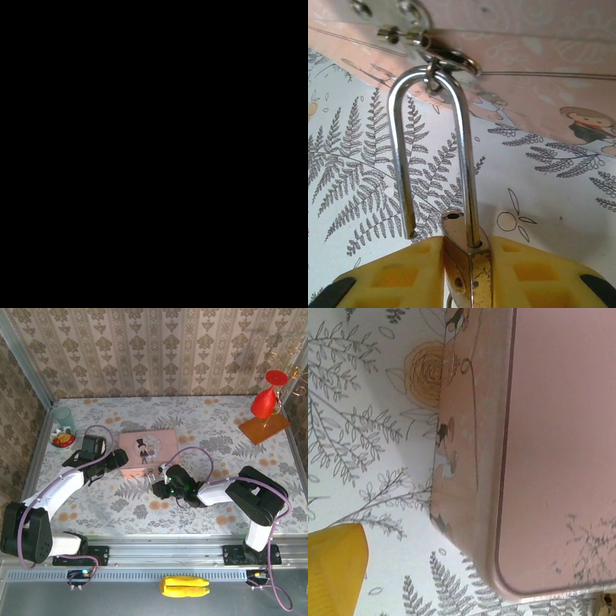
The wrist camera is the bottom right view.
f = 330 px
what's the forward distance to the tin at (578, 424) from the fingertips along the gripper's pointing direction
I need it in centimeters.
4.6
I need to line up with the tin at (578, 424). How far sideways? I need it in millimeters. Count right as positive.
30
